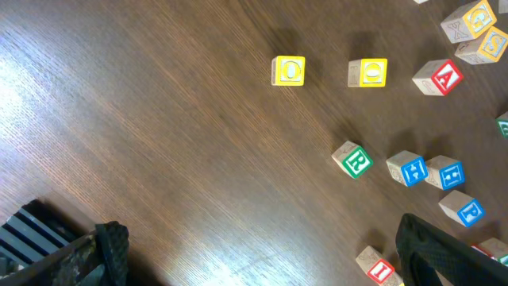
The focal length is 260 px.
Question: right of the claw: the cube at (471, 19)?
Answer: yes

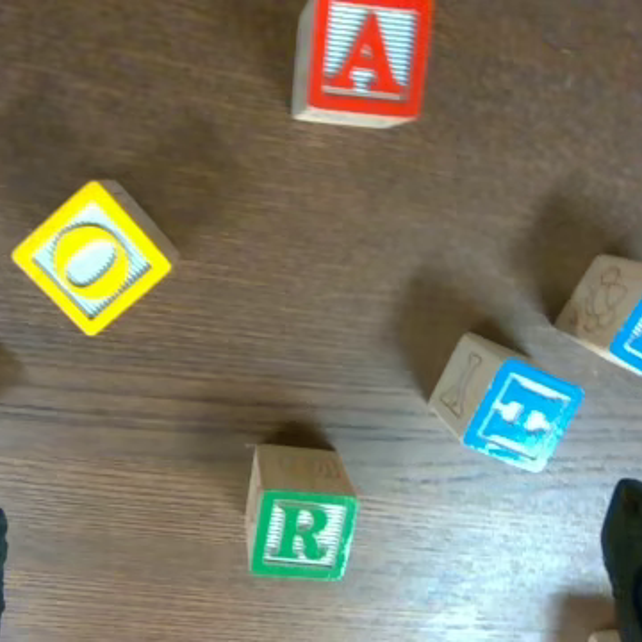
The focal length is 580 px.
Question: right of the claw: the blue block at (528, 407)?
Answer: yes

